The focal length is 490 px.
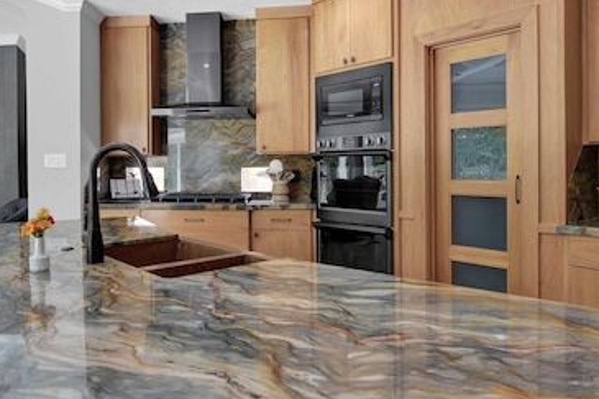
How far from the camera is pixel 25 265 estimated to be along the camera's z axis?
4.94ft

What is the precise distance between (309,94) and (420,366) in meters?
3.36

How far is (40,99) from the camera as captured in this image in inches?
150

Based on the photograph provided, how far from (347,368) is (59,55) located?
3.91 meters

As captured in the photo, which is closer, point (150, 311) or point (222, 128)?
point (150, 311)

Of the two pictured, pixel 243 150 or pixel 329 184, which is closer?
pixel 329 184

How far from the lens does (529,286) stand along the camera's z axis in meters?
2.74

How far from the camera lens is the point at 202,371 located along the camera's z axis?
2.44ft

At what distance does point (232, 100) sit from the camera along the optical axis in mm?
4432

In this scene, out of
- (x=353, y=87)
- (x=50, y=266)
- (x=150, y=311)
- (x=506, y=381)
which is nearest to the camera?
(x=506, y=381)

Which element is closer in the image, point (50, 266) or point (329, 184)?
point (50, 266)

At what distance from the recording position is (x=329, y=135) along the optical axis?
3.60 metres

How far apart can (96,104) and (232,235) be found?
1.71 metres

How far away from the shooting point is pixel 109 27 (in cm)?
414

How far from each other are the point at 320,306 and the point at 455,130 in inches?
87.3

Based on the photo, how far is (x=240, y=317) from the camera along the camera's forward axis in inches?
40.1

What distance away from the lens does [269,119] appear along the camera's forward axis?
13.2ft

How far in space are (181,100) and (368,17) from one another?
76.6 inches

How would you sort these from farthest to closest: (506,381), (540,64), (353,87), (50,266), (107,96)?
(107,96)
(353,87)
(540,64)
(50,266)
(506,381)

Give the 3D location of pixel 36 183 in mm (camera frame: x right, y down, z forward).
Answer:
(-2228, -139, 3896)

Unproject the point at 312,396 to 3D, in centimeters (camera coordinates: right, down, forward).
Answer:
(1, 27, 69)

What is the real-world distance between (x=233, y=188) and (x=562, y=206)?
2654 mm

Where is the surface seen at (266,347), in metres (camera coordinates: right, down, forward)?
(-0.06, 0.25, 0.86)
